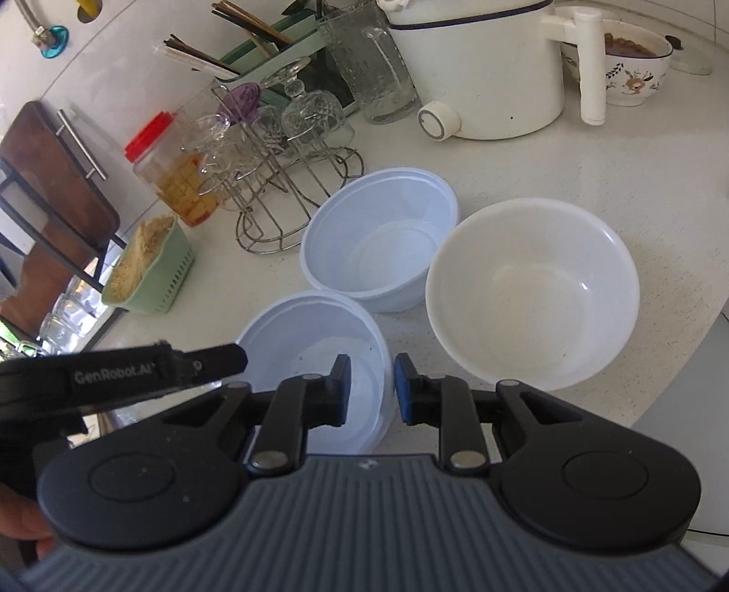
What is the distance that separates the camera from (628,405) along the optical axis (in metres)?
0.140

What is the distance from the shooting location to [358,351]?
0.591ft

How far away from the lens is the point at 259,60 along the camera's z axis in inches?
14.94

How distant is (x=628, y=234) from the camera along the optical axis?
0.193 metres

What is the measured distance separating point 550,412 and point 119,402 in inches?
5.53

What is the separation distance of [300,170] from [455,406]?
0.384 m

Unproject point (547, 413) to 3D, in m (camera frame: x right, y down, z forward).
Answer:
(0.046, 0.034, 0.072)

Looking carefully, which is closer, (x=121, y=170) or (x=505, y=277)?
(x=505, y=277)

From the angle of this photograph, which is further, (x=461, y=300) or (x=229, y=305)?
(x=229, y=305)

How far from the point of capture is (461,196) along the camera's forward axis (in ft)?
0.914

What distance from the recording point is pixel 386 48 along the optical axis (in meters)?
0.290

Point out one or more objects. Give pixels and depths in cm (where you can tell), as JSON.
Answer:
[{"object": "white ceramic bowl", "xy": [533, 291], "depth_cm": 20.4}, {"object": "patterned bowl", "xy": [633, 68]}, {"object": "white electric pot", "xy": [478, 63], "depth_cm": 23.0}]

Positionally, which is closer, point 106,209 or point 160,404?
point 160,404

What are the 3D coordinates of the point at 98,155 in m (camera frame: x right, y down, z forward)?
(-0.444, -0.204, 0.390)

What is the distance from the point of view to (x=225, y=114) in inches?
11.73

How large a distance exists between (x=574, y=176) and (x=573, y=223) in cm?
9.9

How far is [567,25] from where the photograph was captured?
177 millimetres

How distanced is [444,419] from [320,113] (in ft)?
1.079
